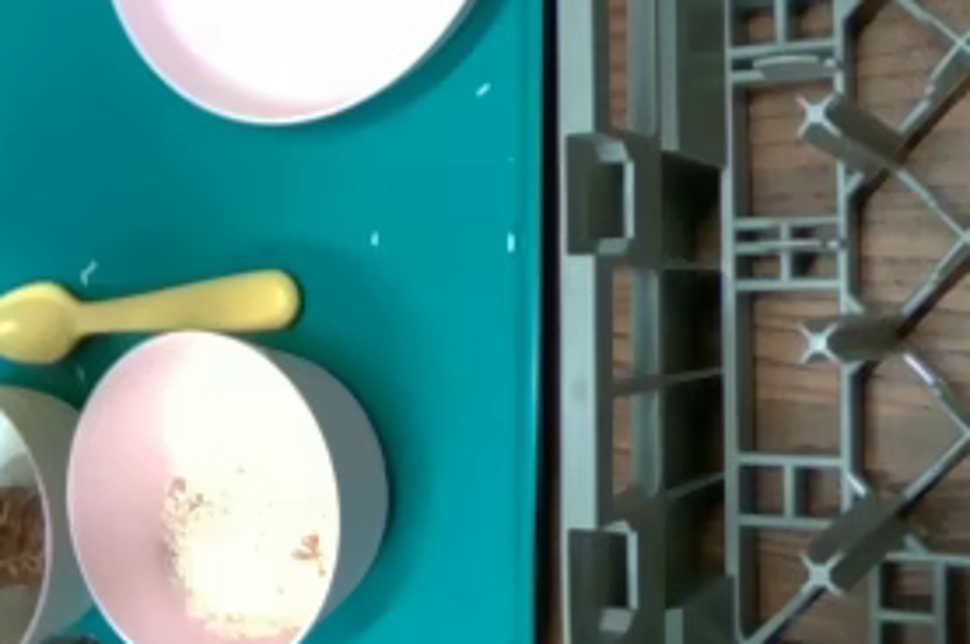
Input: Which side of the frame, left or right, holds the small white bowl at (204, 411)?
Output: Left
Input: If the camera had to face away from the small white bowl at (204, 411), which way would it rotate, left or right?
Output: Right
